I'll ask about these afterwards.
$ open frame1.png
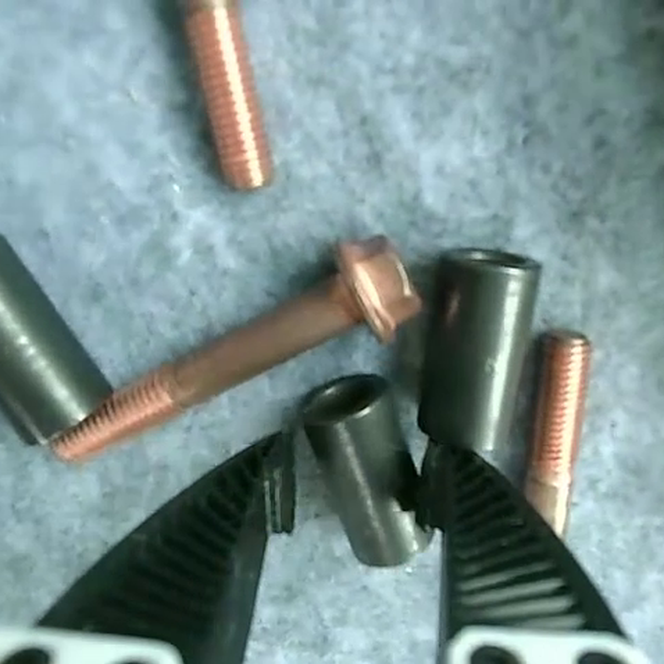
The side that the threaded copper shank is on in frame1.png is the right.
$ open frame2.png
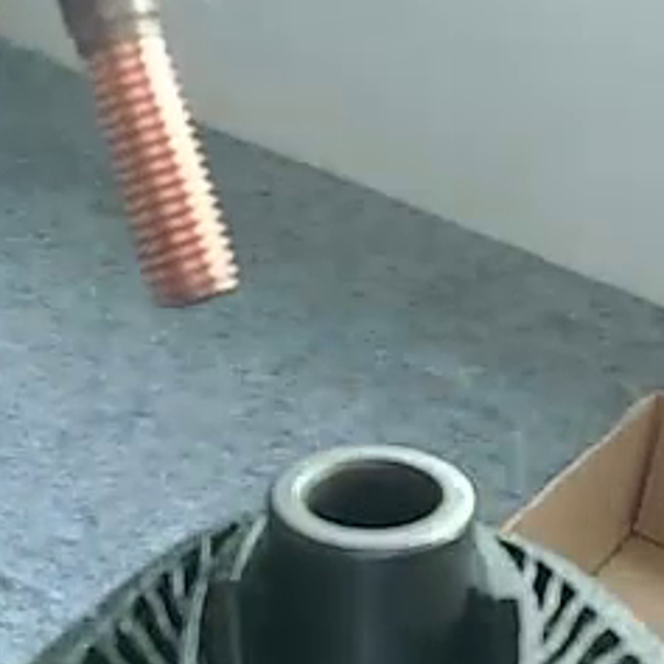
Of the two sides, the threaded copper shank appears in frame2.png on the left.
